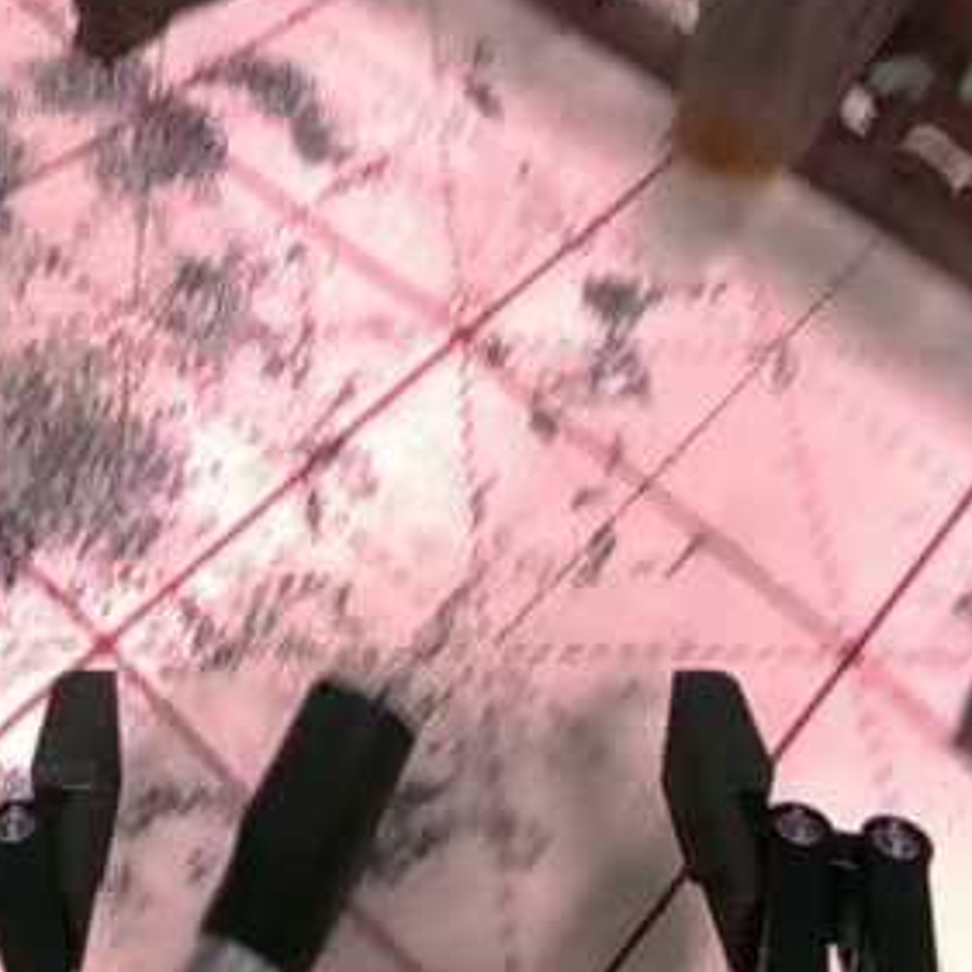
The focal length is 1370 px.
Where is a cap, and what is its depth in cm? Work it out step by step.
Location: (302, 828)
Edge pixels: (249, 959), (369, 694)
Apparent size = √((369 - 249)² + (959 - 694)²) = 291 px
Actual size ≈ 4.5 cm
Depth = focal length × actual size / apparent size = 1370 × 4.5 / 291 = 21.2 cm
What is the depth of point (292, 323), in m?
0.293
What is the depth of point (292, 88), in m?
0.339
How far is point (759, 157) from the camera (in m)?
0.240
